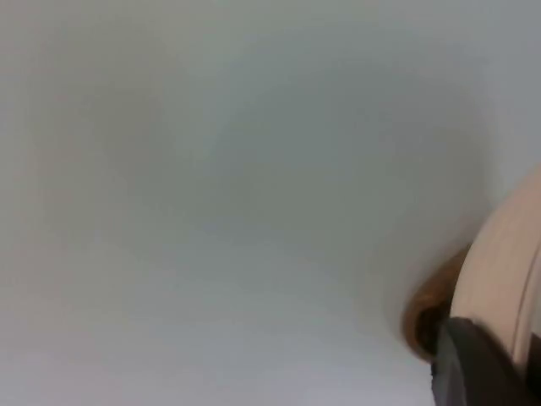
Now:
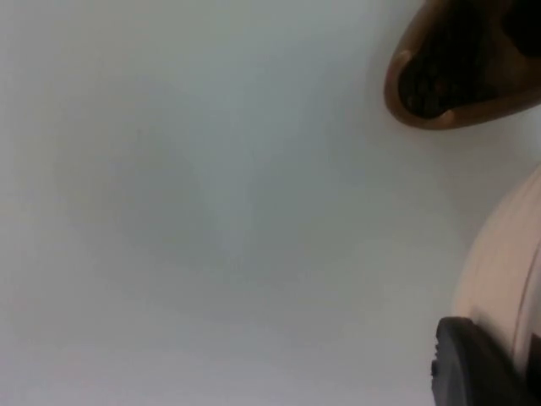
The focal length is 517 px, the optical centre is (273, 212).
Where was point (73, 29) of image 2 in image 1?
[133, 180]
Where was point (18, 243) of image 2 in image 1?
[18, 366]
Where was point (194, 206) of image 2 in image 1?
[194, 373]
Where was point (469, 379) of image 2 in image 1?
on the gripper
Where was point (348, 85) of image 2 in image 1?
[362, 299]
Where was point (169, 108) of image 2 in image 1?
[198, 276]
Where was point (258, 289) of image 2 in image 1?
out of view
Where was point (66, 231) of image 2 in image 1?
[67, 366]
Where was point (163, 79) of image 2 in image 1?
[201, 248]
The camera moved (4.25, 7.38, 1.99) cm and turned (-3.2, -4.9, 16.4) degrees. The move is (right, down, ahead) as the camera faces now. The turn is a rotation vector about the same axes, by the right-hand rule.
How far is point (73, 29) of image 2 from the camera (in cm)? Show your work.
Same point in image 1: (133, 180)
Lens distortion: small
With the camera's turn undone = (133, 180) rotated by (3.2, 4.9, -16.4) degrees = (171, 186)
Shift in y = 186 − 29 = 157 px
Pixels from centre = 186 − 212 = -26 px
Depth = (focal length × move down − pixels from centre × move ahead) ÷ shift = (517 × 7.38 − (-26) × 1.99) ÷ 157 = (3815.46 − (-51.74)) ÷ 157 = 3867.2 ÷ 157 = 24.6 cm
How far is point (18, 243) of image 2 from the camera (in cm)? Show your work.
Same point in image 1: (18, 366)
Lens distortion: small
With the camera's turn undone = (18, 366) rotated by (3.2, 4.9, -16.4) degrees = (121, 387)
Shift in y = 387 − 243 = 144 px
Pixels from centre = 387 − 212 = 175 px
Depth = (focal length × move down − pixels from centre × move ahead) ÷ shift = (517 × 7.38 − 175 × 1.99) ÷ 144 = (3815.46 − 348.25) ÷ 144 = 3467.21 ÷ 144 = 24.1 cm
